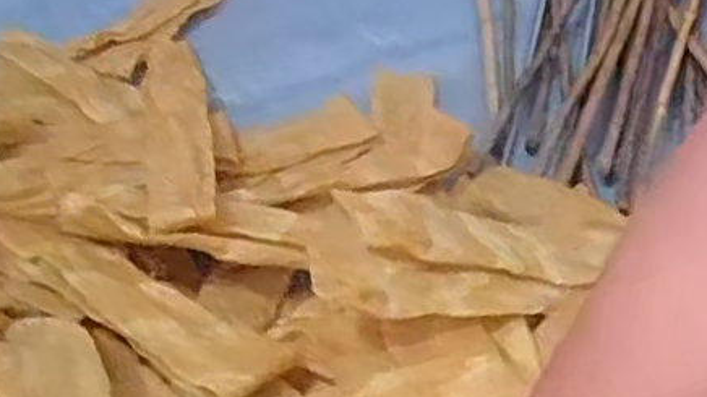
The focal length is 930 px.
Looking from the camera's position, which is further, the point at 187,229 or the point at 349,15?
the point at 349,15

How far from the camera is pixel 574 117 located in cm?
109.6

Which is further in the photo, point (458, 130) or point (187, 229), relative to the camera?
point (458, 130)

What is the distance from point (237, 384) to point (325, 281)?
9.9 centimetres

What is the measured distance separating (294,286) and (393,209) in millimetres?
165

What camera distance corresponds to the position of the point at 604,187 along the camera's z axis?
1051mm

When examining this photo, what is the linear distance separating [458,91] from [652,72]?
9.44 inches

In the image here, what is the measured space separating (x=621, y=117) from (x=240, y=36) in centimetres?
48.0

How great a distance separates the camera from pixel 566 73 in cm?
113.6

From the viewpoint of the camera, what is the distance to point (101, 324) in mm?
764

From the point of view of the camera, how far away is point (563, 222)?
900 mm

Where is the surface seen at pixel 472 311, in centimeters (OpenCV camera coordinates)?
(9.2, 8.8, 72.5)

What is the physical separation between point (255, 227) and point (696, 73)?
63.0 cm

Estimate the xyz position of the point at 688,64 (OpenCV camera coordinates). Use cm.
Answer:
(41.4, -16.7, 116.5)

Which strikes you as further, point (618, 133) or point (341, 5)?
point (341, 5)

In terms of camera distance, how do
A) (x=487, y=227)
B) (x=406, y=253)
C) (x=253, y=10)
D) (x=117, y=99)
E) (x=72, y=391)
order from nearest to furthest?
1. (x=72, y=391)
2. (x=406, y=253)
3. (x=487, y=227)
4. (x=117, y=99)
5. (x=253, y=10)

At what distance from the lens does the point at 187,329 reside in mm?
741

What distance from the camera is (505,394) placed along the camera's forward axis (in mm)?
596

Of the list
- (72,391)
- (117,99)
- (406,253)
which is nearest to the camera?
(72,391)

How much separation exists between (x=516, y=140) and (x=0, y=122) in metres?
0.568

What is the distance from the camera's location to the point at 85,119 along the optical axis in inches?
40.74

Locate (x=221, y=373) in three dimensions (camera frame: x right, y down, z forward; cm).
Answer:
(-9.8, 12.9, 68.6)

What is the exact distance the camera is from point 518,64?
1155mm
